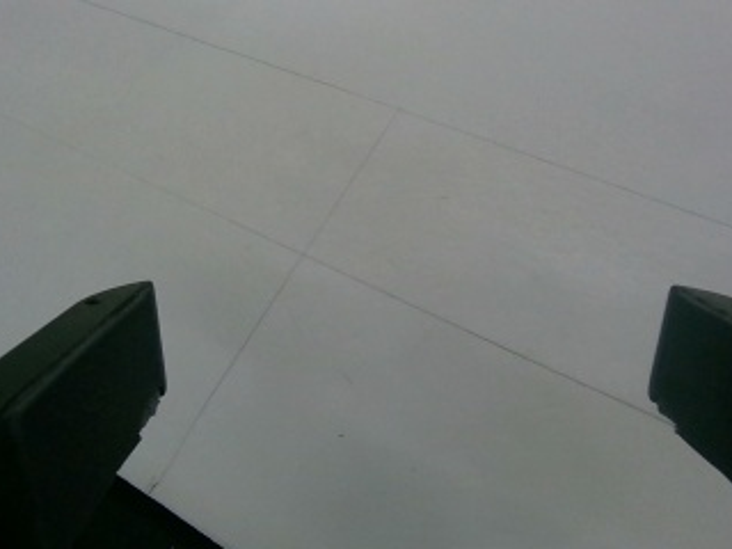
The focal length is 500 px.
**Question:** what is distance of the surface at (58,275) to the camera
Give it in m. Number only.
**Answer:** 0.216

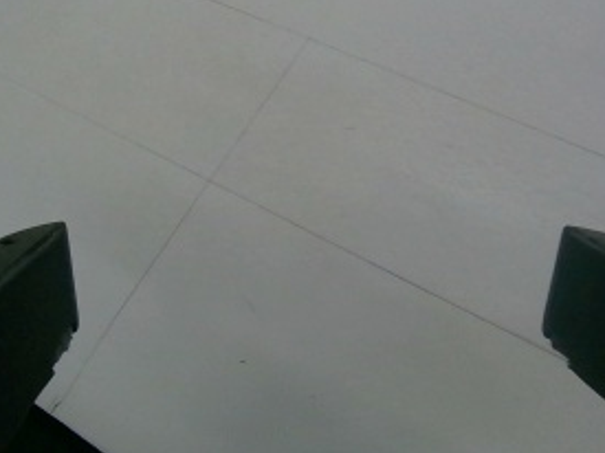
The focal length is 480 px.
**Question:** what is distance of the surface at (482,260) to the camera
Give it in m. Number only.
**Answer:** 0.199

